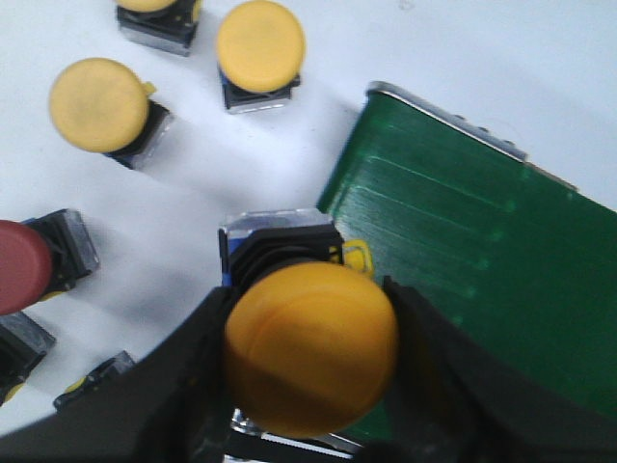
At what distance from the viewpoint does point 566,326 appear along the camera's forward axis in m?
0.232

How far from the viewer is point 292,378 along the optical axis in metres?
0.095

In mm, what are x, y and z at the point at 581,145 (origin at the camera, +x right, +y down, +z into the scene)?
(175, -42, 307)

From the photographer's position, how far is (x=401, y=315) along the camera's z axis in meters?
0.109

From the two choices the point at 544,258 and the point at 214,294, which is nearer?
the point at 214,294

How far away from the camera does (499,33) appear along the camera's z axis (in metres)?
0.296

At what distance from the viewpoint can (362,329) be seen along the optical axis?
99 mm

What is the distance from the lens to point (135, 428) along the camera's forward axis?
2.40 inches

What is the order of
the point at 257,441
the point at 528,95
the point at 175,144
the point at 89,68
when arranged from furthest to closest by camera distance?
the point at 528,95 > the point at 175,144 > the point at 257,441 > the point at 89,68

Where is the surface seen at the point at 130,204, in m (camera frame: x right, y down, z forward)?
(-0.101, -0.003, 0.267)

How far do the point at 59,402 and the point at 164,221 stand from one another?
0.102 metres

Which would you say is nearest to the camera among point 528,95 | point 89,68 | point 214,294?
point 214,294

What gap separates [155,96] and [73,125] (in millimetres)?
83

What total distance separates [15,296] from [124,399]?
5.89 inches

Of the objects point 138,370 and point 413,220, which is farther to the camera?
point 413,220

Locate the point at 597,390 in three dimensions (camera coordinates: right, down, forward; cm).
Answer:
(14.2, 8.9, 23.5)

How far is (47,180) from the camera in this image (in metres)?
0.261

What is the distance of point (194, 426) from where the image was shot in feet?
0.268

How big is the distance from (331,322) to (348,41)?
224 mm

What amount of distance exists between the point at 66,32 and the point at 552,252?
278 millimetres

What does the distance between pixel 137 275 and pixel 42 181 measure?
72mm

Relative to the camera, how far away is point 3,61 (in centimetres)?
25.6

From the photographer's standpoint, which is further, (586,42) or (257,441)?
(586,42)
